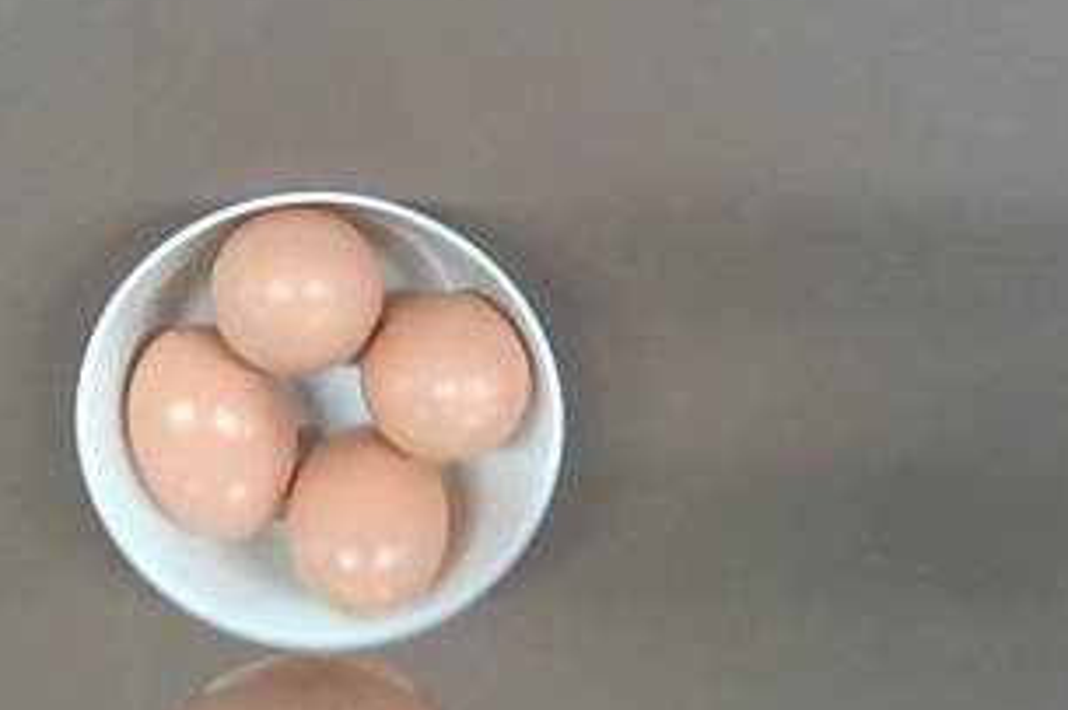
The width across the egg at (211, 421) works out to 4.8 centimeters.
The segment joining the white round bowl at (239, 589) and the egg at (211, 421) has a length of 4.9 centimeters.
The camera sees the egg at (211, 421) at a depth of 33.1 centimeters.
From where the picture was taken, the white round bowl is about 35.0 centimeters away.
